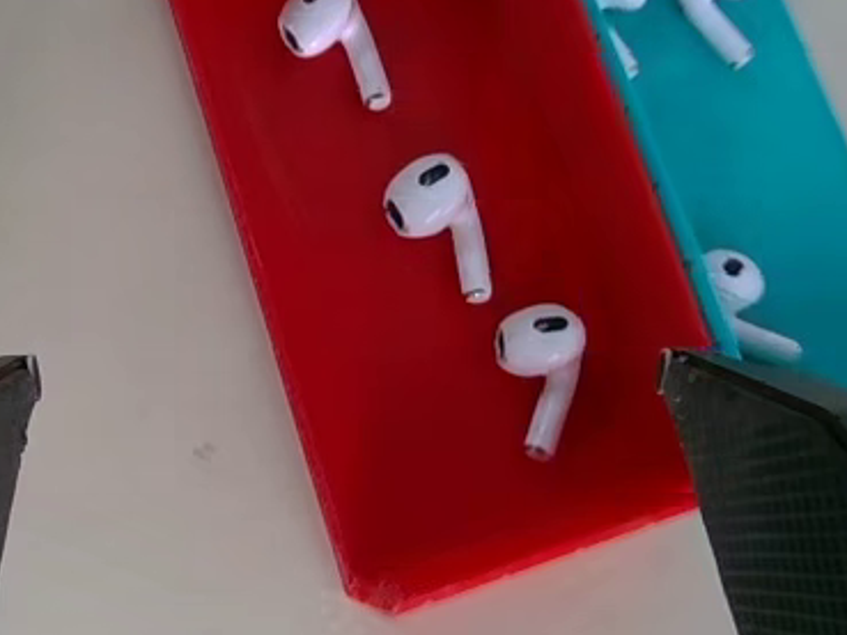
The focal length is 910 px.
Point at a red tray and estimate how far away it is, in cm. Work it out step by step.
Location: (276, 241)
Edge pixels: (244, 241), (628, 124)
Apparent size = √((628 − 244)² + (241 − 124)²) = 401 px
Real size ≈ 9.9 cm
Depth = focal length × real size ÷ apparent size = 910 × 9.9 ÷ 401 = 22.5 cm
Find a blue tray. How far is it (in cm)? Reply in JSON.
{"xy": [838, 196], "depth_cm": 26.3}
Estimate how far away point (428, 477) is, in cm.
22.3
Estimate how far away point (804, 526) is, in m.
0.075
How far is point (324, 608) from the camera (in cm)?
21.5
